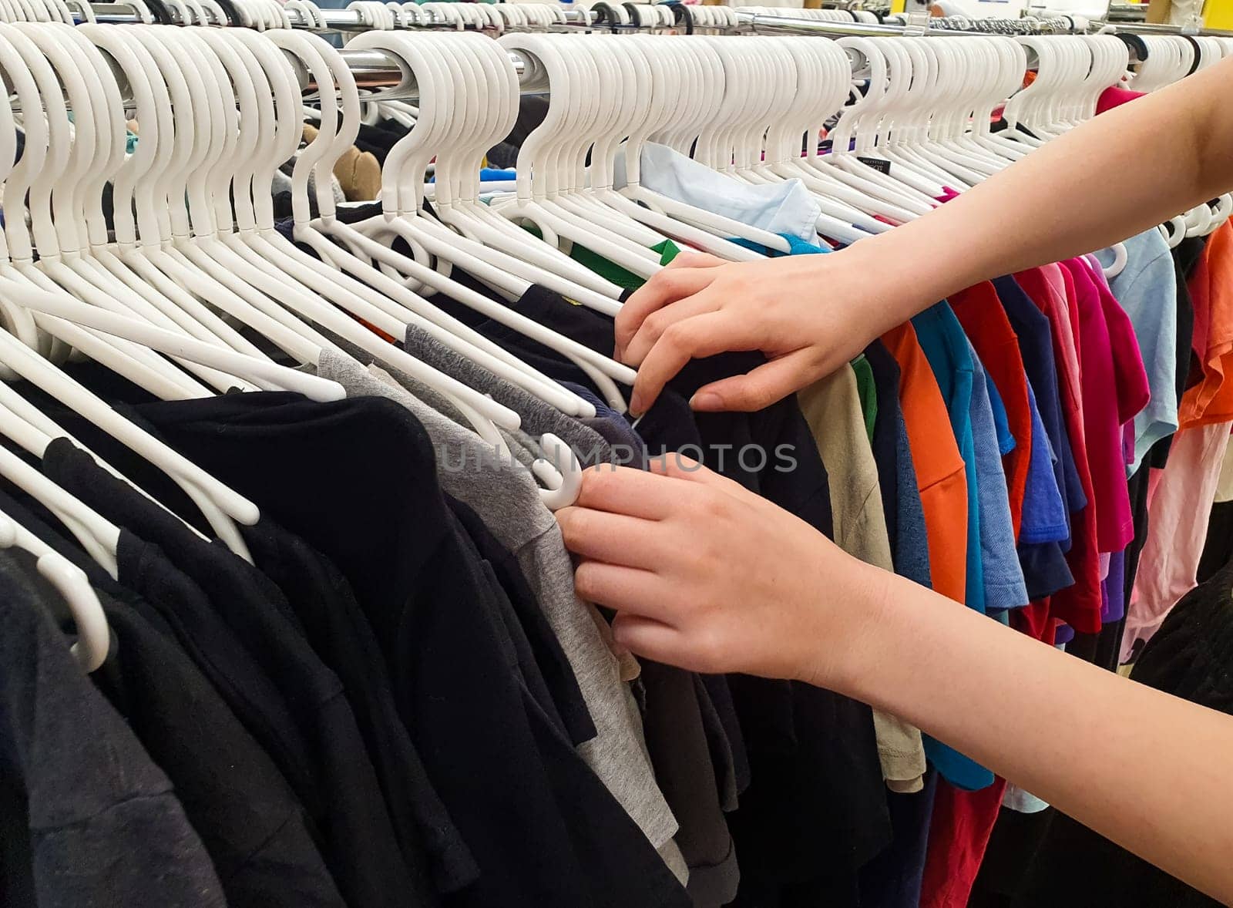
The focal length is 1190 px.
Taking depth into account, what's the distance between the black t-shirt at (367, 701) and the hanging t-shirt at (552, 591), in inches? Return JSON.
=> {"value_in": 5.0}
